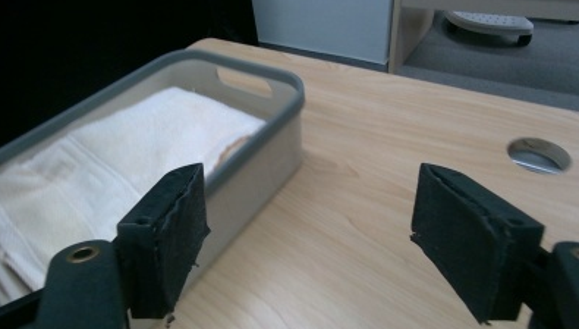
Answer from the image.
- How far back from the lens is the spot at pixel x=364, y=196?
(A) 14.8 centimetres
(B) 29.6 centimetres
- B
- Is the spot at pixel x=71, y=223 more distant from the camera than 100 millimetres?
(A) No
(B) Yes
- B
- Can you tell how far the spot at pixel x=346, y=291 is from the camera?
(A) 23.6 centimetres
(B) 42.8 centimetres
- A
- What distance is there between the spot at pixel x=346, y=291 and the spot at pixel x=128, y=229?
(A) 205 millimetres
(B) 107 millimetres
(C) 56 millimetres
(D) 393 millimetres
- A
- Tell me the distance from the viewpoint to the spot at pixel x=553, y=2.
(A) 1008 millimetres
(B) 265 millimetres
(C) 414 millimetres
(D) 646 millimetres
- A
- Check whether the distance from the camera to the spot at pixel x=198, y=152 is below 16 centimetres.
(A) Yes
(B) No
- B
